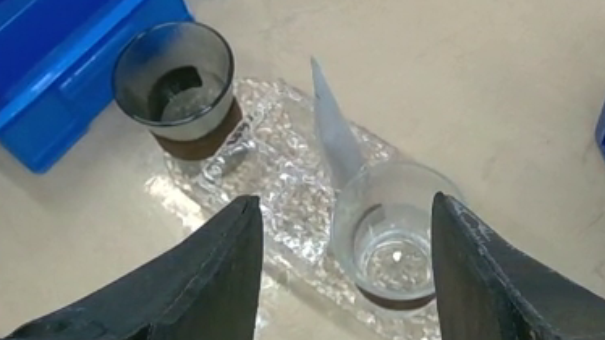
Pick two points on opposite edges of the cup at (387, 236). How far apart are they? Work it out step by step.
Actual span ≈ 8.9 cm
Edge pixels: (371, 301), (407, 163)
Span in pixels = √((407 - 371)² + (301 - 163)²) = 143 px
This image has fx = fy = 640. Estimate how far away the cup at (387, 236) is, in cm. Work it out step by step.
Distance from the camera = focal length · actual span / span in pixels = 640 · 8.9 / 143 = 39.8 cm
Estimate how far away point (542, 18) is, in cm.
56.5
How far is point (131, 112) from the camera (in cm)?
42.0
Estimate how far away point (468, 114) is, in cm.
52.6
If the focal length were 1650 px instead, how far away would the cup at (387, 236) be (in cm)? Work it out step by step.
Distance from the camera = focal length · actual span / span in pixels = 1650 · 8.9 / 143 = 102.7 cm
